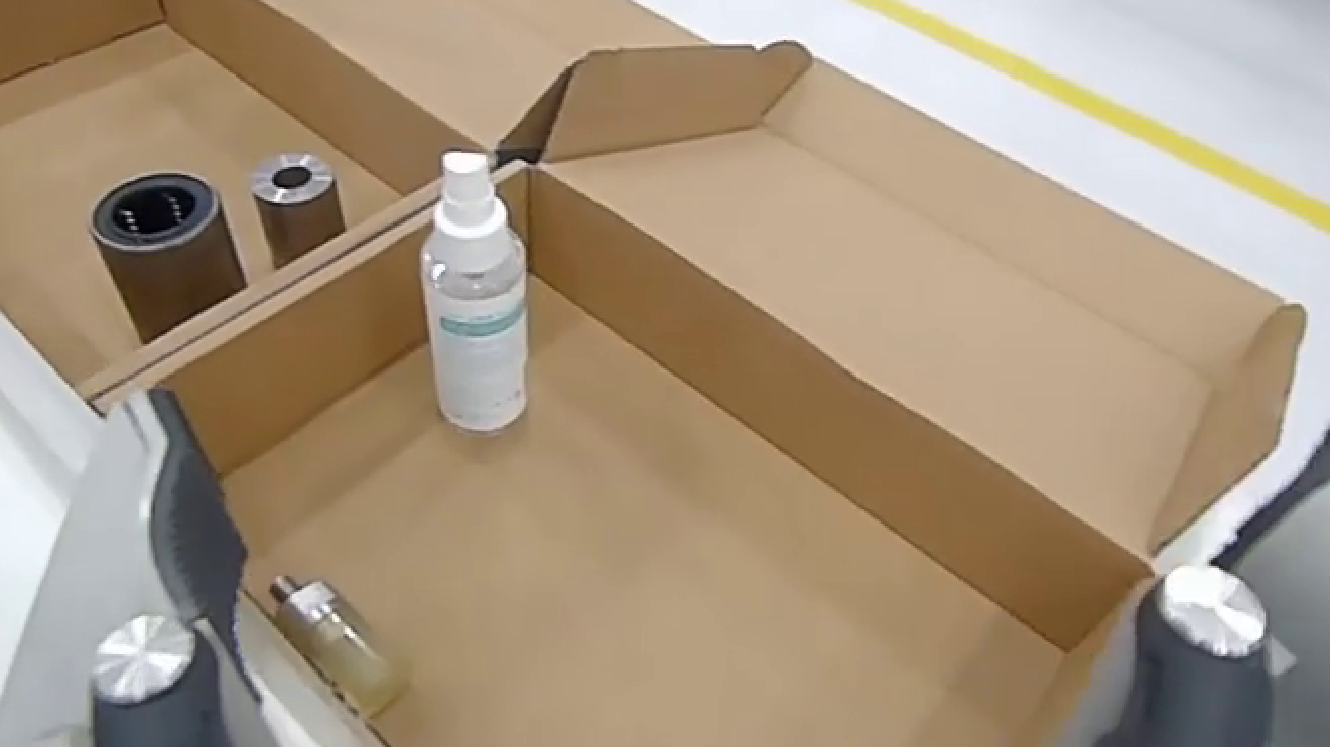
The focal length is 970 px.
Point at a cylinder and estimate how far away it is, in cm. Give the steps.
Location: (164, 242)
Edge pixels: (111, 275), (222, 219)
Size in pixels = sqrt((222 - 111)**2 + (275 - 219)**2) = 124 px
Actual size ~ 5.0 cm
Distance from the camera = focal length * actual size / size in pixels = 970 * 5.0 / 124 = 39.1 cm
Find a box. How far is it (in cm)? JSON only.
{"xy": [746, 633], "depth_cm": 38.9}
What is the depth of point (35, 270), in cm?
46.7
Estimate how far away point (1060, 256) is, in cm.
56.2
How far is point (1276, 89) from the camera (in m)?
2.14
